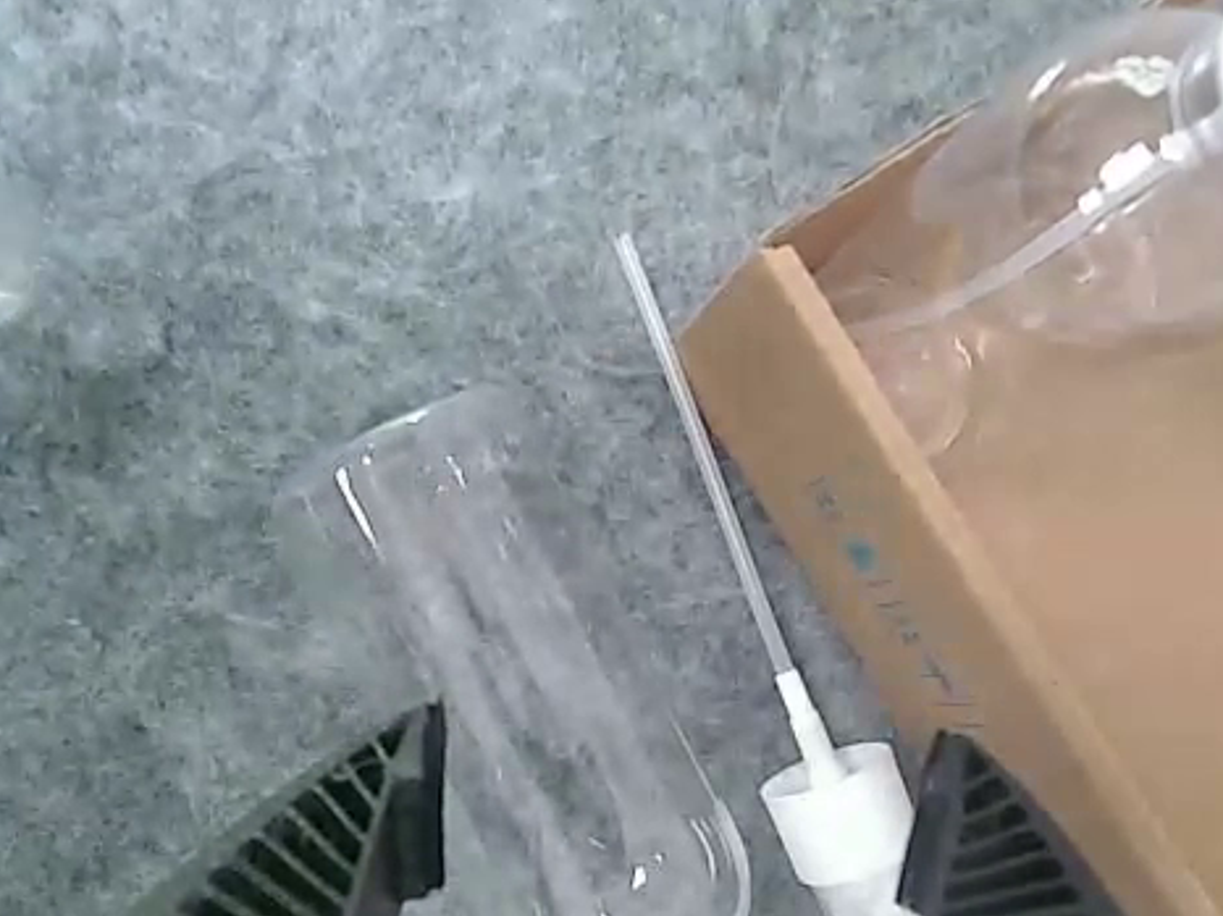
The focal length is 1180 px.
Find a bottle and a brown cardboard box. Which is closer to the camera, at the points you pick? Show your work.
Bottle: pixel (434, 520), depth: about 22.6 cm
Brown cardboard box: pixel (1129, 591), depth: about 27.1 cm
Comparison: 22.6 < 27.1
Closer: bottle
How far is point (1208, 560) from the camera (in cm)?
27.5
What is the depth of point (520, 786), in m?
0.219
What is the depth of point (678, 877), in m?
0.222
